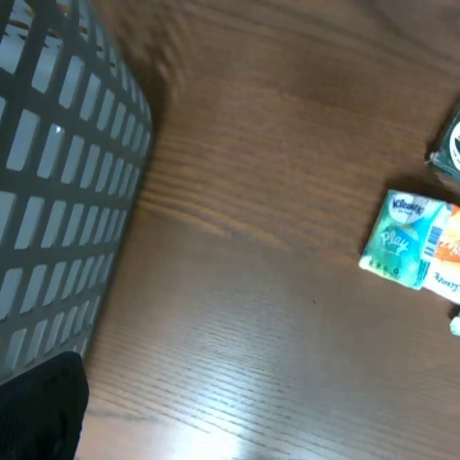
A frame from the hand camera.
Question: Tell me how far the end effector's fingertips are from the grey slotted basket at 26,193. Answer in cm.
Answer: That's about 16.8cm.

